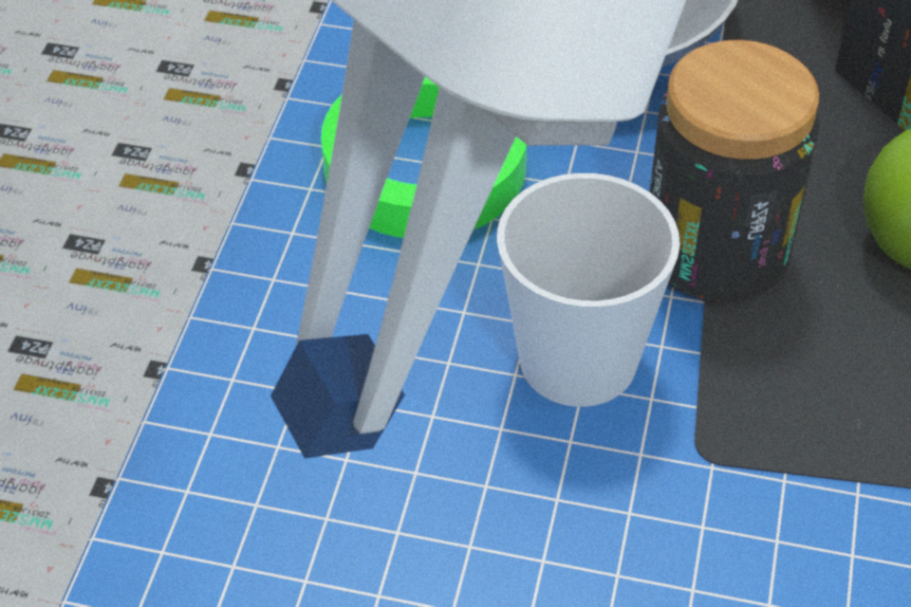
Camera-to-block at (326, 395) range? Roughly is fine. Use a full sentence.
The distance from the camera to the block at (326, 395) is 0.39 m.

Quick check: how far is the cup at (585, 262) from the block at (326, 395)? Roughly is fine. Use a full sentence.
Measured in 3D, the distance from the cup at (585, 262) to the block at (326, 395) is 0.39 m.

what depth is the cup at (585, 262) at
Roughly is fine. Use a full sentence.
Measured from the camera, the cup at (585, 262) is 0.76 m away.

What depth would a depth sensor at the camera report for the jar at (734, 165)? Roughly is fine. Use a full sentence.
The jar at (734, 165) sits 0.72 m from the camera.

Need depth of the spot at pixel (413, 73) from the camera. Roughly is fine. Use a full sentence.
The scene depth at the spot at pixel (413, 73) is 0.38 m.

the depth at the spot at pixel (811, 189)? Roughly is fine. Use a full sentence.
The camera sees the spot at pixel (811, 189) at a depth of 0.84 m.

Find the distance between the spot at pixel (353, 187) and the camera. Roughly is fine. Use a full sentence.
Looking through the camera, the spot at pixel (353, 187) is about 0.39 m away.

